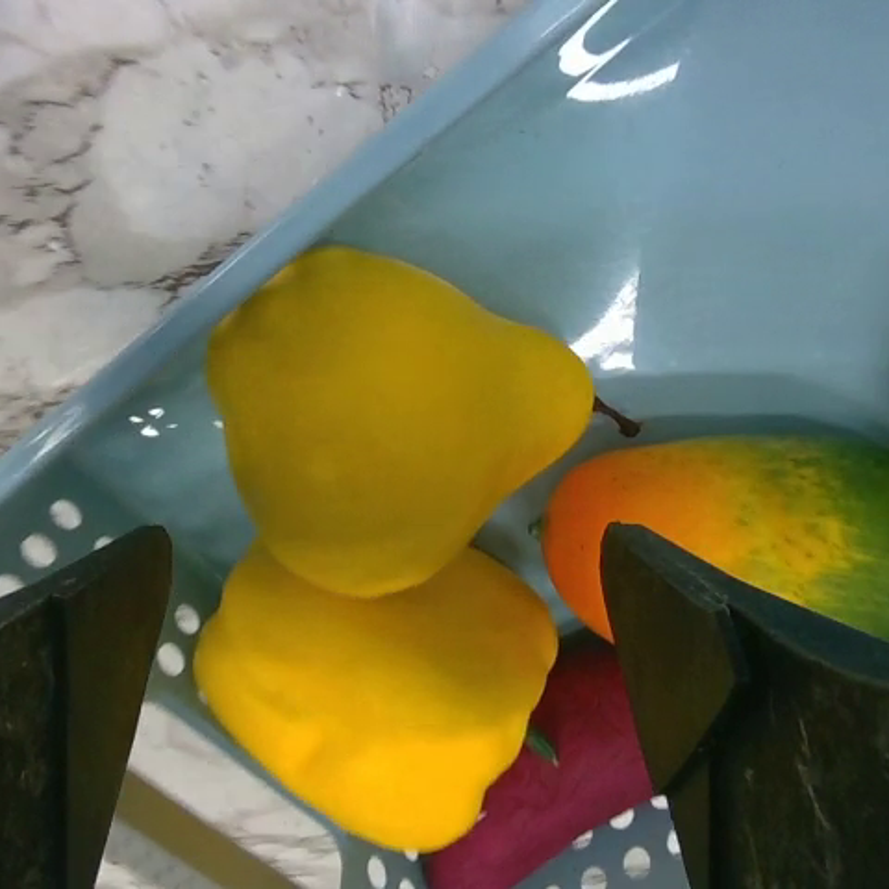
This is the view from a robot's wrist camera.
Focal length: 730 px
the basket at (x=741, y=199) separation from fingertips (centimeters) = 12
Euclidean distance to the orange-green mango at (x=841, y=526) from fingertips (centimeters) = 11
